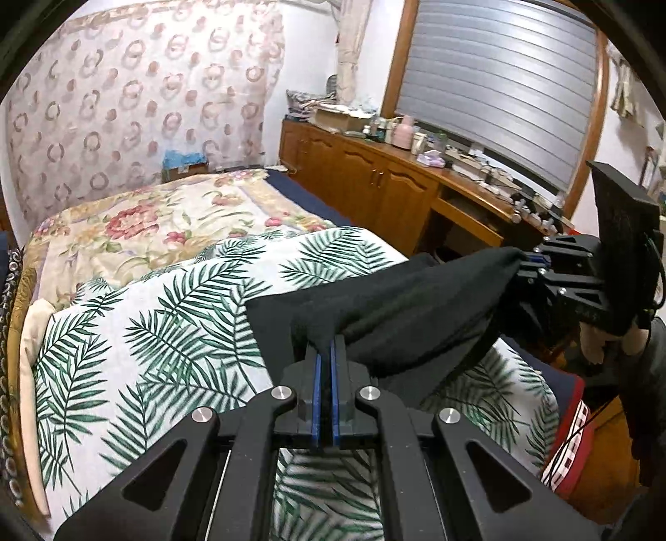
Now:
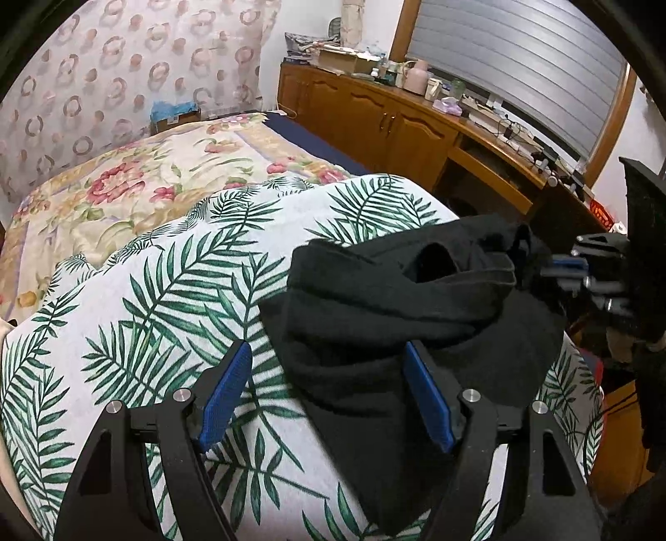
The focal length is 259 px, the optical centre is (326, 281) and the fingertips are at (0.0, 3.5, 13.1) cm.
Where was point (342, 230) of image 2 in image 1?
[305, 266]
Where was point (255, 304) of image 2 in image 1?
[243, 304]
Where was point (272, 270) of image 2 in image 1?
[255, 287]
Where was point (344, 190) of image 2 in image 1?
[311, 239]
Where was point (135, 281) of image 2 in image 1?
[167, 288]
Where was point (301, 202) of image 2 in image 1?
[279, 247]
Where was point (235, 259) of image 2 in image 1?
[233, 280]
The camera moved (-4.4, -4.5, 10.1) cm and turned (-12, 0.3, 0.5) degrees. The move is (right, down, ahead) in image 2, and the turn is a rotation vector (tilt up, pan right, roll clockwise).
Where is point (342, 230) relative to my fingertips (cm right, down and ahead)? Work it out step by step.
Match in image 1: (305, 266)
Lens distortion: small
Corrected for the turn = (305, 266) rotated by (12, -0.3, -0.5) degrees = (302, 210)
Shift in x = 302 - 342 = -40 px
Pixels from centre = 302 - 326 = -24 px
Depth = (focal length * move right - pixels from centre * move ahead) / shift = (259 * (-4.4) - (-24) * 10.1) / (-40) = (-1139.6 - (-242.4)) / (-40) = -897.2 / (-40) = 22.4 cm
Right of the camera = (x - centre x) * depth / focal length = (342 - 326) * 22.4 / 259 = 1.4 cm
Down from the camera = (y - centre y) * depth / focal length = (230 - 281) * 22.4 / 259 = -4.4 cm
From the fingertips = (right, down, depth) - fingertips = (1.4, -4.4, 22.4) - (0.0, 3.5, 13.1) = (1.4, -7.9, 9.3) cm
Between the fingers? no
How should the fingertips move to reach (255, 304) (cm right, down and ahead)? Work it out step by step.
Match in image 1: (243, 304)
Lens distortion: small
Corrected for the turn = (243, 304) rotated by (12, -0.3, -0.5) degrees = (241, 250)
Shift in y = 250 - 304 = -54 px
Pixels from centre = 250 - 281 = -31 px
Depth = (focal length * move down - pixels from centre * move ahead) / shift = (259 * (-4.5) - (-31) * 10.1) / (-54) = (-1165.5 - (-313.1)) / (-54) = -852.4 / (-54) = 15.8 cm
Right of the camera = (x - centre x) * depth / focal length = (255 - 326) * 15.8 / 259 = -4.3 cm
Down from the camera = (y - centre y) * depth / focal length = (304 - 281) * 15.8 / 259 = 1.4 cm
From the fingertips = (right, down, depth) - fingertips = (-4.3, 1.4, 15.8) - (0.0, 3.5, 13.1) = (-4.3, -2.1, 2.7) cm
Between the fingers? no
